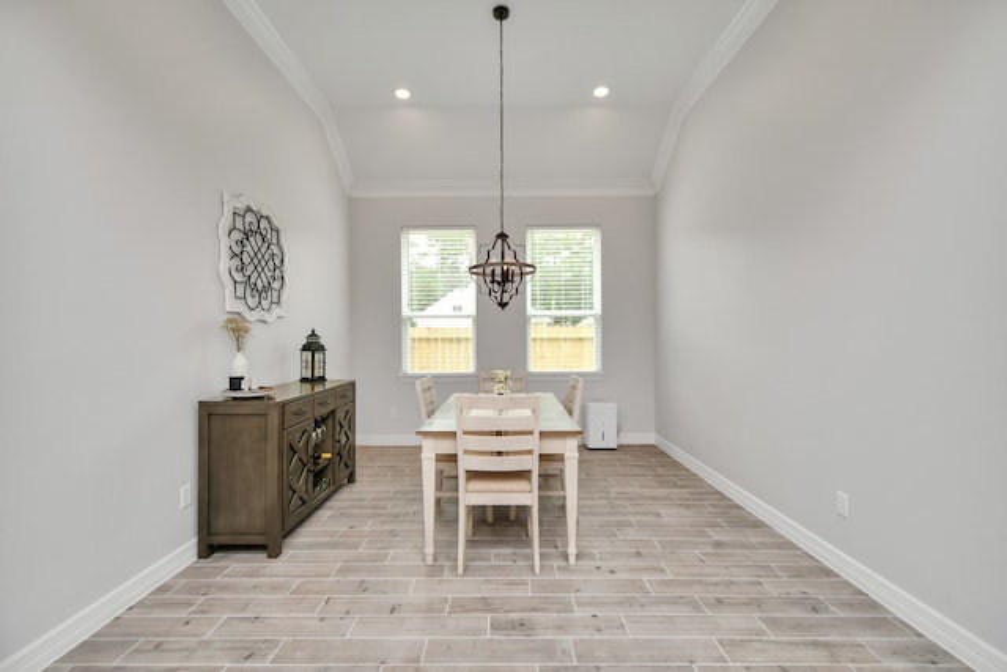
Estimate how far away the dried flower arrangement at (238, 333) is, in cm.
273.6
